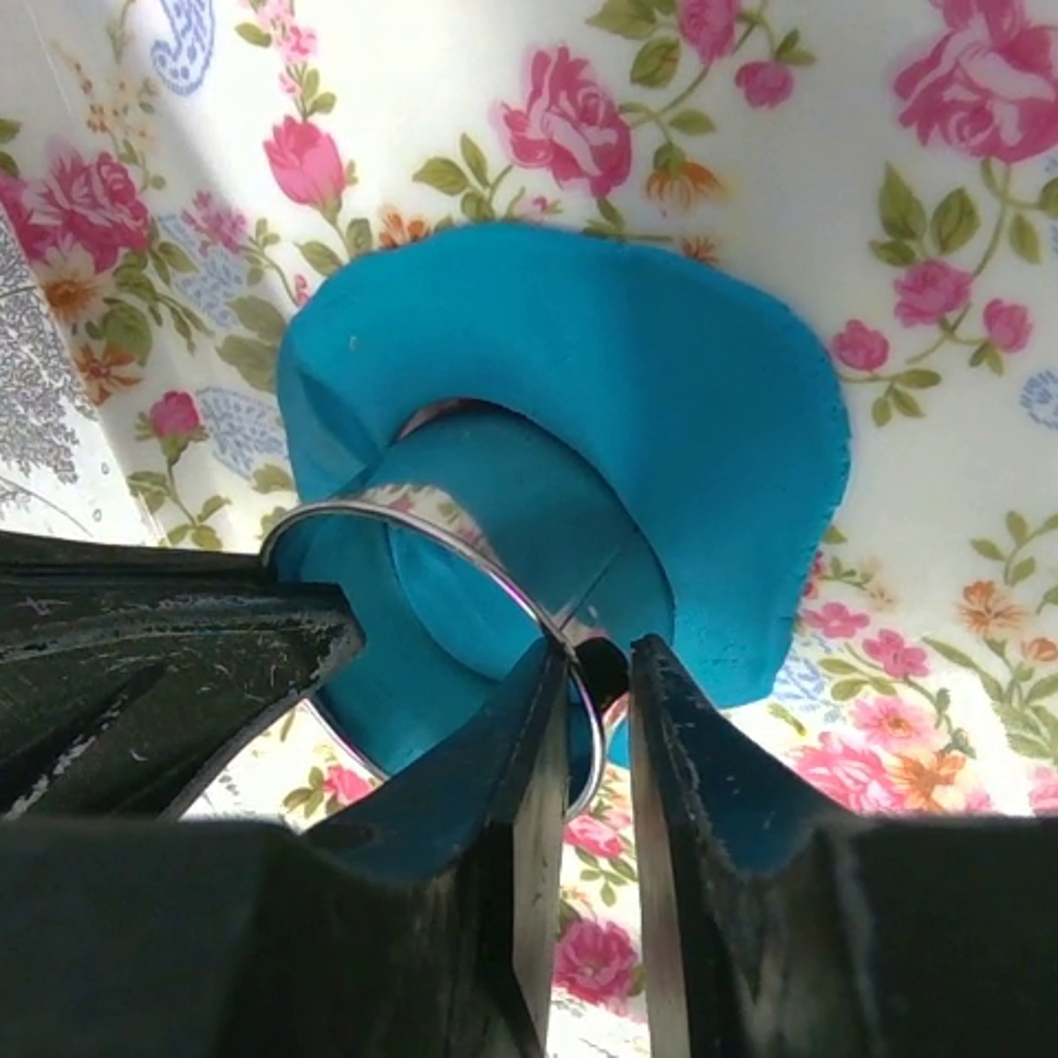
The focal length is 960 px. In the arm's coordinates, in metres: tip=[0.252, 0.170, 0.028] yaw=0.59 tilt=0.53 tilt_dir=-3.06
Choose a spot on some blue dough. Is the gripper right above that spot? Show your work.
Blue dough: at (571, 329)
Where the gripper would land: (599, 656)
Gap right in the image ≈ -0.015 m
Gap up in the image ≈ 0.044 m
Image right, in the arm's axes = (cos(yaw), sin(yaw)) = (cos(0.59), sin(0.59)) = (0.831, 0.556)
Image up, in the arm's axes = (-sin(yaw), cos(yaw)) = (-0.556, 0.831)
Move = gap right * image right + gap up * image up = -0.015 * (0.831, 0.556) + 0.044 * (-0.556, 0.831) = (-0.037, 0.028) m
New position = tip + move = (0.252, 0.170) + (-0.037, 0.028) = (0.215, 0.198) m
Length of the move = sqrt((-0.037)^2 + 0.028^2) = 0.046 m
Lined up (within 0.02 m)? 0.046 >= 0.02, so no
